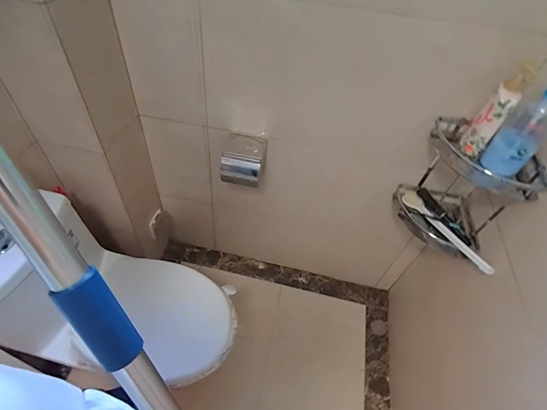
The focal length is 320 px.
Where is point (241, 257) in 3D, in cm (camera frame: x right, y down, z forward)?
(-14.9, 24.1, 147.8)

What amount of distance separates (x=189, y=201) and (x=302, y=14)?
75.2 cm

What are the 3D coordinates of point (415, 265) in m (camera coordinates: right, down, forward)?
(0.566, 0.243, 1.333)

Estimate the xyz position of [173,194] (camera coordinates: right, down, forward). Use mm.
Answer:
(-385, -39, 1214)

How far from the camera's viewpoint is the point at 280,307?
146.2cm

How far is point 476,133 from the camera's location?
793 mm

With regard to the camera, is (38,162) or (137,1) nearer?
(137,1)

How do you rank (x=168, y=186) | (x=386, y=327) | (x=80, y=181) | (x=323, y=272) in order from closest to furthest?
(x=80, y=181) → (x=168, y=186) → (x=386, y=327) → (x=323, y=272)

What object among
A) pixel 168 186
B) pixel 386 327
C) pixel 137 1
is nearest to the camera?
pixel 137 1

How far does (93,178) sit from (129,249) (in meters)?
0.397

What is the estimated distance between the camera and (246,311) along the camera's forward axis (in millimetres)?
1452

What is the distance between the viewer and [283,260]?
5.013 ft

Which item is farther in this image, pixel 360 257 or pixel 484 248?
pixel 360 257

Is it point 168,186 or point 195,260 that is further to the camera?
point 195,260

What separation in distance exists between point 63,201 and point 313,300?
1.072 metres

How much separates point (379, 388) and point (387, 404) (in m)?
0.055

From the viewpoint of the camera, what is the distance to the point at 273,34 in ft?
3.293

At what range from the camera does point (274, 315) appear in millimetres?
1458

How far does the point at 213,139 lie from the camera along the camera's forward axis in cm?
106.3

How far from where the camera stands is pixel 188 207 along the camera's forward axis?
4.169ft

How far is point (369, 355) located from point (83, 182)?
121.9cm

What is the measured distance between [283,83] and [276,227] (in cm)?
61.0

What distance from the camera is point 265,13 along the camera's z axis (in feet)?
3.114
